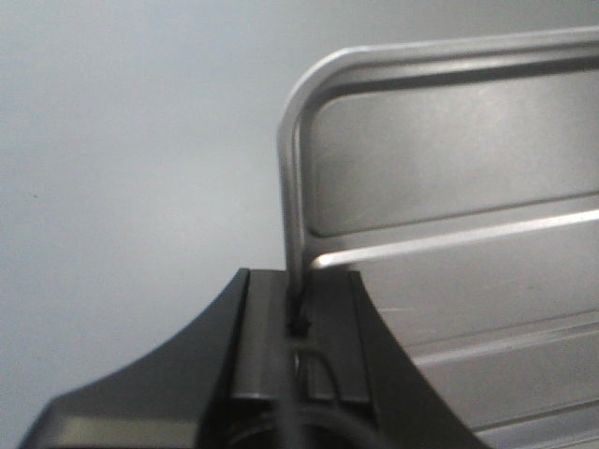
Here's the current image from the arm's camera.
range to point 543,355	15.5cm
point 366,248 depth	13.1cm
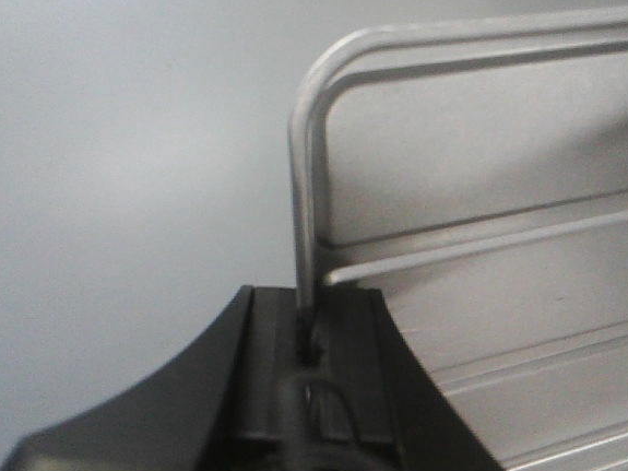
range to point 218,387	8.2cm
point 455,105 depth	13.9cm
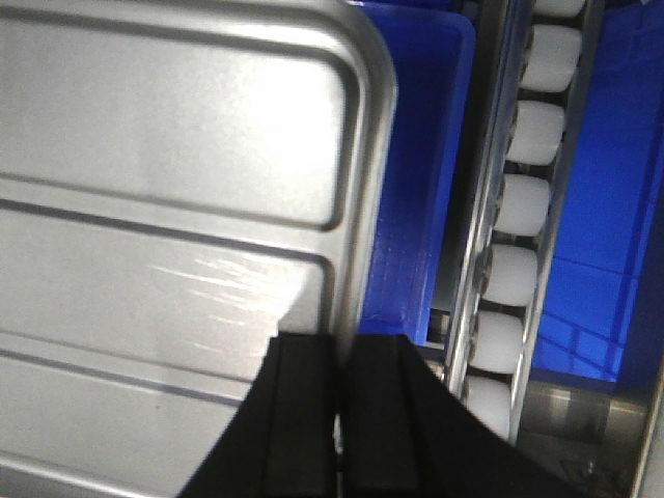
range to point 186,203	11.9cm
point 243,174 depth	11.6cm
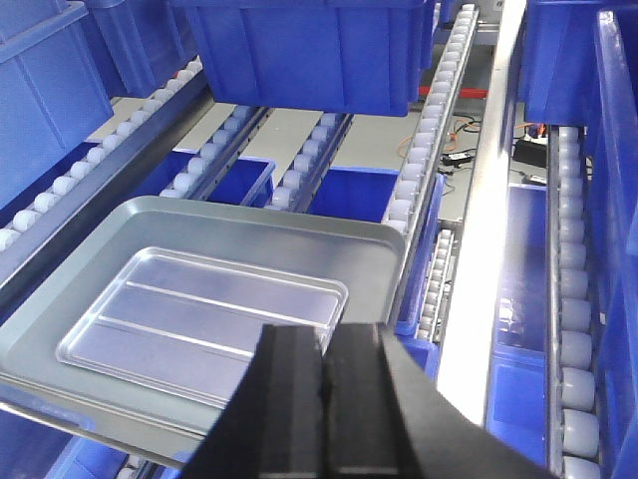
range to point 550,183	59.8cm
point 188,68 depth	85.3cm
